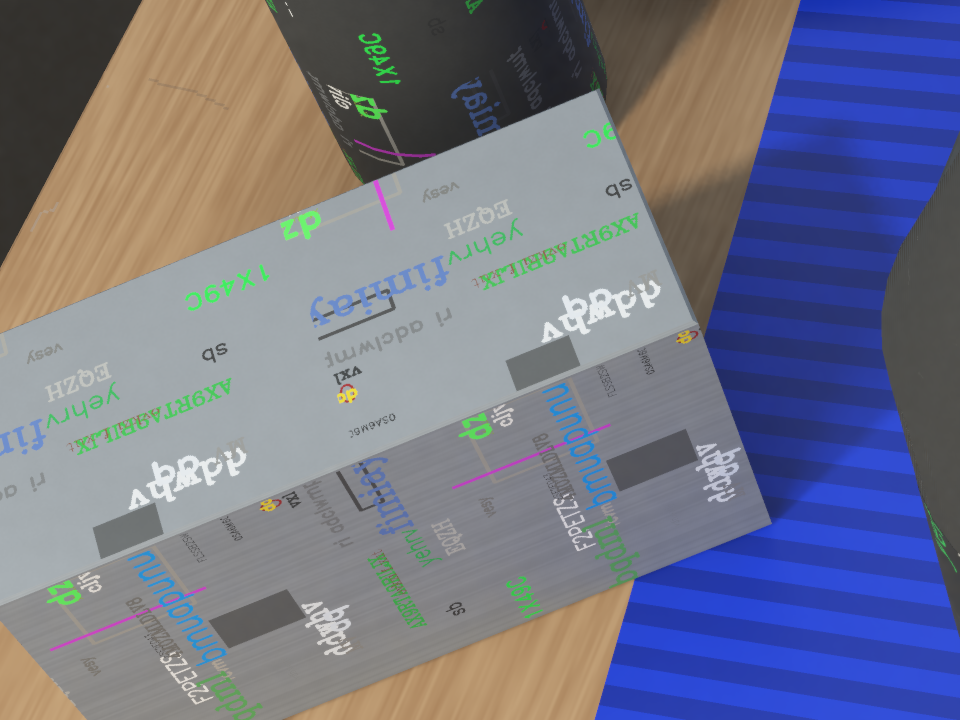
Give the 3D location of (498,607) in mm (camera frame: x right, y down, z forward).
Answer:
(4, 56, 685)

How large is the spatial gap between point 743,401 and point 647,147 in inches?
3.12

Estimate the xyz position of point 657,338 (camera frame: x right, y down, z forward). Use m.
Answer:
(0.036, -0.004, 0.618)

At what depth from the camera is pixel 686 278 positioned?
2.400 ft

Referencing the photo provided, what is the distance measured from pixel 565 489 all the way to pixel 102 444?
99 millimetres

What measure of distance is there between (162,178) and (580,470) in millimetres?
188

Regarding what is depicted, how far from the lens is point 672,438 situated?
0.649m

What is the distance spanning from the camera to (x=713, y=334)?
721 millimetres

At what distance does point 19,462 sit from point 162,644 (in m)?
0.051

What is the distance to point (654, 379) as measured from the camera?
629 millimetres

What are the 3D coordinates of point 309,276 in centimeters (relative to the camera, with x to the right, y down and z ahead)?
(-3.6, -1.8, 64.7)

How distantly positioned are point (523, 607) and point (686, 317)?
101mm

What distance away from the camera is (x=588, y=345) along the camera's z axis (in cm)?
62.0

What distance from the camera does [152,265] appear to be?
30.48 inches

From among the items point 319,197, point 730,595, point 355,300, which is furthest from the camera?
point 319,197

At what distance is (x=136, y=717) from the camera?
0.677 metres

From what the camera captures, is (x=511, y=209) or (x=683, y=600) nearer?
(x=511, y=209)

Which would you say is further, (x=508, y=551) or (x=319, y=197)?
(x=319, y=197)

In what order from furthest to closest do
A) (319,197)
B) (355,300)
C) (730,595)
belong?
(319,197), (730,595), (355,300)

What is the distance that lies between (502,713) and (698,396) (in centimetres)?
9.4

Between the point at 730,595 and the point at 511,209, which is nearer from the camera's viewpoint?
the point at 511,209

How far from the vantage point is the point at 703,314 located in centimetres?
72.5

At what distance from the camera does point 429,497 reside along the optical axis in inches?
25.19
